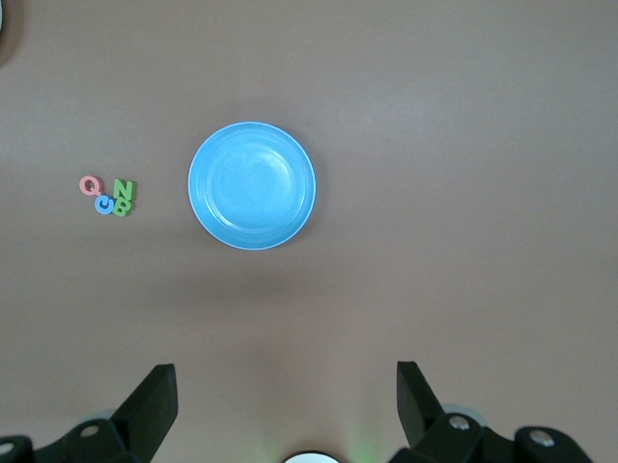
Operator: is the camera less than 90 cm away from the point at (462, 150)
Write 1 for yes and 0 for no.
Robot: 1
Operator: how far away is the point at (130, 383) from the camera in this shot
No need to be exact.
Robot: It's about 67 cm away.
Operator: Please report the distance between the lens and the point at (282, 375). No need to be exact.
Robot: Roughly 66 cm.
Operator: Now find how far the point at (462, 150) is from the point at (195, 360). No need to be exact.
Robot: About 57 cm.
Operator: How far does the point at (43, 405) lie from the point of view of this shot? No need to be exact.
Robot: 69 cm from the camera.
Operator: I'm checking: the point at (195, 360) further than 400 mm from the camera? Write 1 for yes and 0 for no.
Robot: 1
